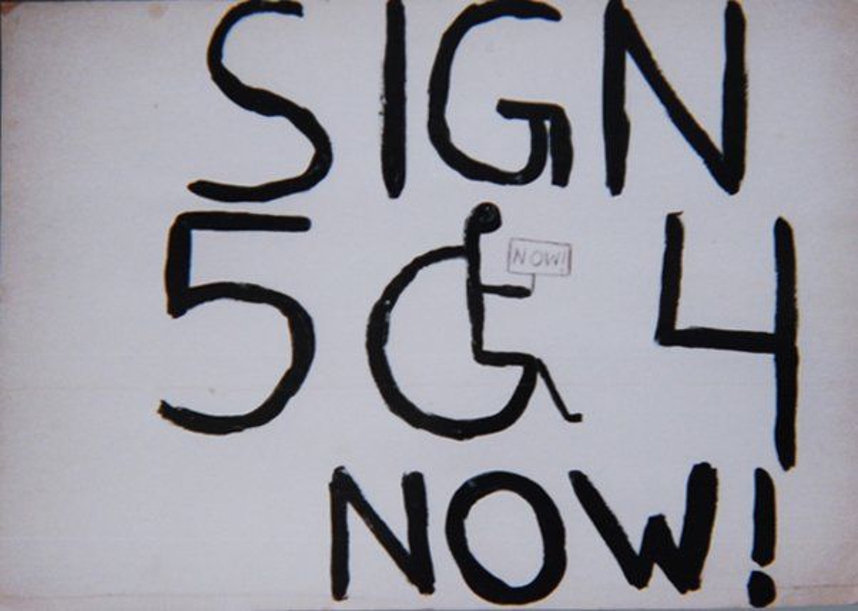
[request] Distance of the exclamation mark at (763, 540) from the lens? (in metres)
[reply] roughly 0.688 m
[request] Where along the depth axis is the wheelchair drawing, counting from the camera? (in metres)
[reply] roughly 0.675 m
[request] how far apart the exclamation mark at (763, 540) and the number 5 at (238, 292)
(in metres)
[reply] roughly 0.482 m
